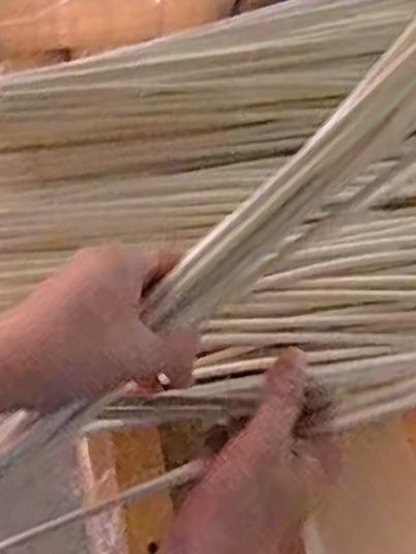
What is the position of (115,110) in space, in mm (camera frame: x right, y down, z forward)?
(-71, -129, 584)

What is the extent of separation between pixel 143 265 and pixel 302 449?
0.425 feet

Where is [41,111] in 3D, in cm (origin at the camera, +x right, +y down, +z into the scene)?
(-12.5, -12.5, 57.1)

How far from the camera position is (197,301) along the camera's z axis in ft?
1.404

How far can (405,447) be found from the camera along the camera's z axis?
0.567 meters

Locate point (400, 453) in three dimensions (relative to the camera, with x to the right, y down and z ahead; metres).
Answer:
(0.143, 0.129, 0.567)

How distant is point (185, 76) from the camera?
0.581 metres

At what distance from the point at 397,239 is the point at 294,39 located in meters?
0.176

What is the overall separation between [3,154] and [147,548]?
0.311 m

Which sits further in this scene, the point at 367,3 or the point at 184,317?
the point at 367,3

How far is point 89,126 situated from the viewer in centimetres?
59.0

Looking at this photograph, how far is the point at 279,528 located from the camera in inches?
15.76

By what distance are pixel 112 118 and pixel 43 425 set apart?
25.8 cm

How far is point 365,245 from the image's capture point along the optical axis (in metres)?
0.557

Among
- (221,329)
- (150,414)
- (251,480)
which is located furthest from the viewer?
(221,329)

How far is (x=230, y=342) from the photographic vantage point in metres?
0.552

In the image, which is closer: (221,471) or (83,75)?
(221,471)

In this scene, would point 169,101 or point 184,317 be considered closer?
point 184,317

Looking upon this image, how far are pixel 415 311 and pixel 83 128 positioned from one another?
287mm

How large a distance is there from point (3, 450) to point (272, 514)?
0.152 meters

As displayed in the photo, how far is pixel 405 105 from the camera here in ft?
1.367

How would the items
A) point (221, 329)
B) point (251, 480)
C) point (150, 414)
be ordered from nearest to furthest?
point (251, 480)
point (150, 414)
point (221, 329)

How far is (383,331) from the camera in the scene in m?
0.555
